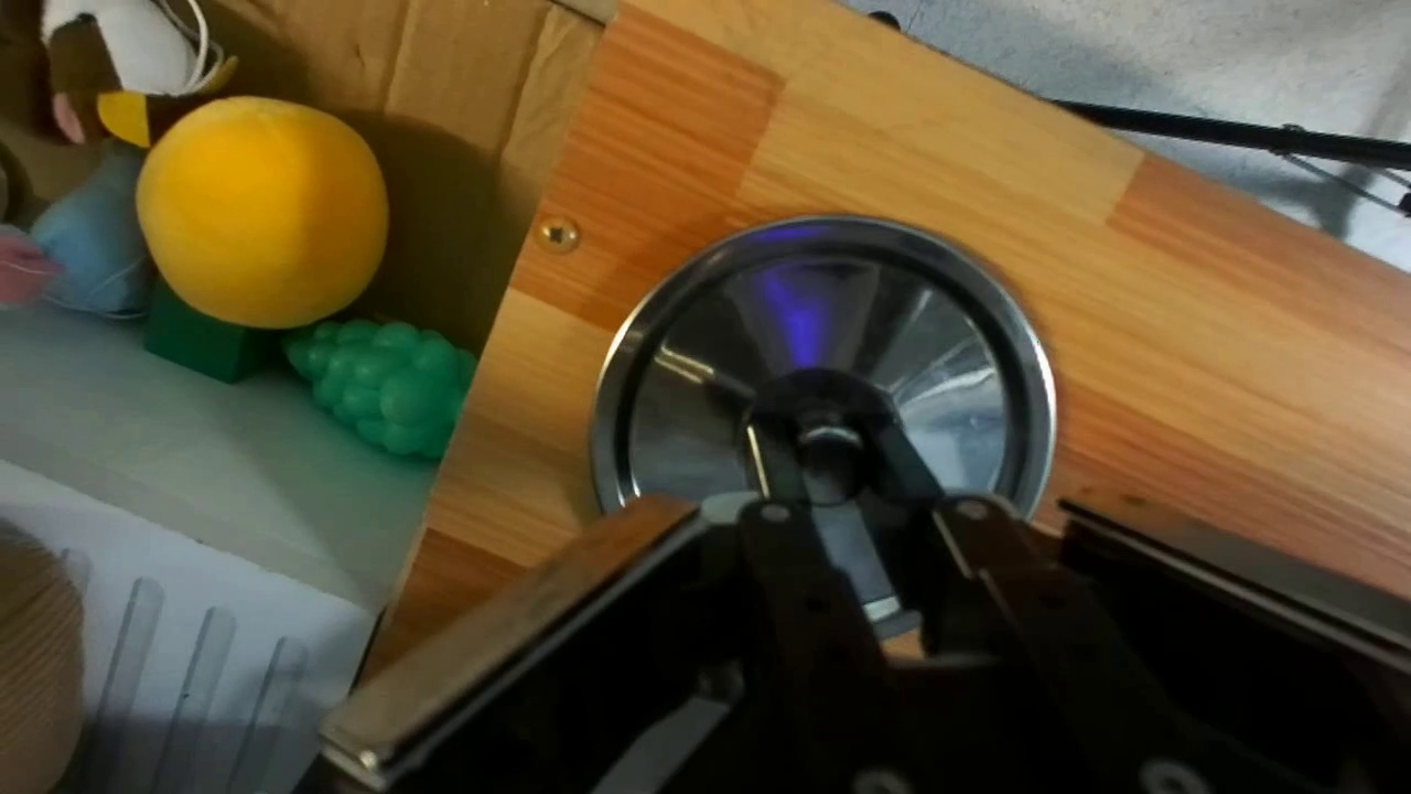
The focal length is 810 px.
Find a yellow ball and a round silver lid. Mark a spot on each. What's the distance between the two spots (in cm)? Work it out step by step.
Yellow ball: at (261, 191), depth ≈ 22.0 cm
Round silver lid: at (840, 293), depth ≈ 17.4 cm
Difference in the image plane ≈ 15.4 cm
Depth difference = 22.0 - 17.4 = 4.6 cm
Total distance = sqrt(difference in the image plane^2 + depth difference^2) = sqrt(15.4^2 + 4.6^2) = 16.1 cm
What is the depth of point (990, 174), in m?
0.171
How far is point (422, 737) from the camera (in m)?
0.083
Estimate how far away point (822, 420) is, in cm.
16.8
